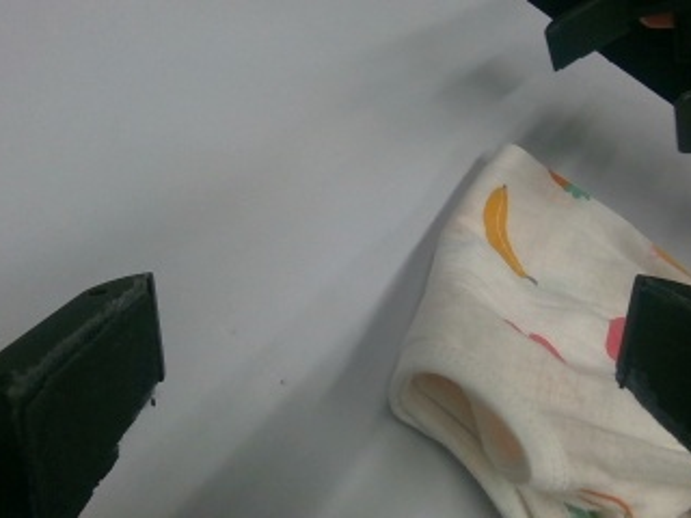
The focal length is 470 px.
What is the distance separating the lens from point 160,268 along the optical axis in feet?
0.483

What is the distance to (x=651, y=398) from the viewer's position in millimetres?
80

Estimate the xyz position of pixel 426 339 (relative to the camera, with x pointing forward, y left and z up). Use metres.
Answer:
(0.134, -0.023, -0.023)

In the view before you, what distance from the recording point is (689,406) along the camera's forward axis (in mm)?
73

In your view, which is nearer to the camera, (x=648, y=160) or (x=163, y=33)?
(x=163, y=33)

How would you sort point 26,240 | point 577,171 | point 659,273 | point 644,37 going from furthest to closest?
point 644,37
point 577,171
point 659,273
point 26,240

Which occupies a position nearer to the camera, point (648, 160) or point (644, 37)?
point (648, 160)

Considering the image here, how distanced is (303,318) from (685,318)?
0.347ft

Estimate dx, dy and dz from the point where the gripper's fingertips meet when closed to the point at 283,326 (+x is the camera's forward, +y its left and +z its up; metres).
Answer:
(0.036, 0.030, -0.014)

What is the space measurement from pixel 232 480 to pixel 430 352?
6.2 centimetres

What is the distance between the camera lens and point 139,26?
0.680ft

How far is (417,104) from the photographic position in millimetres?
247

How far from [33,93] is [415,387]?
0.553ft

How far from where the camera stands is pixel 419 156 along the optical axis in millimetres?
222

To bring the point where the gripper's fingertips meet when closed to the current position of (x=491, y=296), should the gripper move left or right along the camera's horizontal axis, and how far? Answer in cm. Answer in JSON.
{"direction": "right", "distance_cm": 4.0}

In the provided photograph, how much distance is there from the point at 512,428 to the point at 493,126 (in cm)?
18.8

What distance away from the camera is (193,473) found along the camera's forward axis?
0.118m

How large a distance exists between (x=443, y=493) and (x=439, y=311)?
0.175 ft

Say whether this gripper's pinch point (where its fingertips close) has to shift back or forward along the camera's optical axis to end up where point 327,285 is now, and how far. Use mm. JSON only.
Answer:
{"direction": "forward", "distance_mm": 51}

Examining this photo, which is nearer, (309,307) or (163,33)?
(309,307)

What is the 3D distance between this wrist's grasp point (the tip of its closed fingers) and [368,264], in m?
0.062

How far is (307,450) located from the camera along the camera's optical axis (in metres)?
0.131

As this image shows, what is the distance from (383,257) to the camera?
0.588ft

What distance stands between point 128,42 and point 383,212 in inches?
5.17

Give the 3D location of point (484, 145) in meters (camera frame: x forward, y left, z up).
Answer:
(0.247, -0.074, 0.060)

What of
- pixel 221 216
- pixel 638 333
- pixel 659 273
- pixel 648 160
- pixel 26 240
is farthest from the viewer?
pixel 648 160

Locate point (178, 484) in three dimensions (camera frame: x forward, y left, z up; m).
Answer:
(0.115, 0.041, -0.056)
